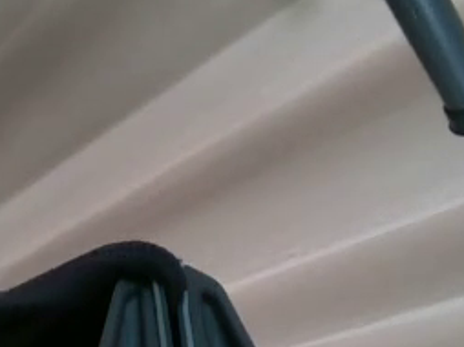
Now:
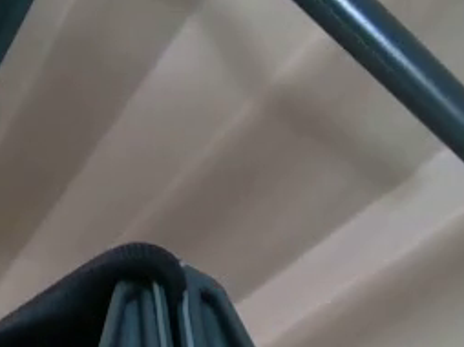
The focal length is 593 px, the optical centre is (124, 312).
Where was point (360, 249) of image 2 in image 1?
[250, 74]
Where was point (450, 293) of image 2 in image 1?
[330, 138]
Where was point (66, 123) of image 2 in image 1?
out of view
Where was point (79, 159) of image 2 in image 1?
out of view
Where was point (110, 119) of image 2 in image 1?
out of view
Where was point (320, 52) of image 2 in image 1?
out of view
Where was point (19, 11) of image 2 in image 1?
out of view
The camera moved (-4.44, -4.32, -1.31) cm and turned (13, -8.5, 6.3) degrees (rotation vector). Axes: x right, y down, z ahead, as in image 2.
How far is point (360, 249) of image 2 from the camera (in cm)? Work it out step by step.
In image 1: (250, 74)
Lens distortion: small
With the camera's turn undone = (250, 74) rotated by (-13, 8.5, -6.3) degrees = (315, 197)
Shift in y = 197 − 249 = -52 px
Pixels from centre = 197 − 312 = -115 px
Depth = (focal length × move down − pixels from centre × move ahead) / shift = (593 × (-4.32) − (-115) × (-1.31)) / (-52) = (-2561.76 − 150.65) / (-52) = -2712.41 / (-52) = 52.2 cm
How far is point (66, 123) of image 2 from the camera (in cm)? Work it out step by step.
In image 1: out of view, so can't triangulate
Depth ≈ 54.4 cm
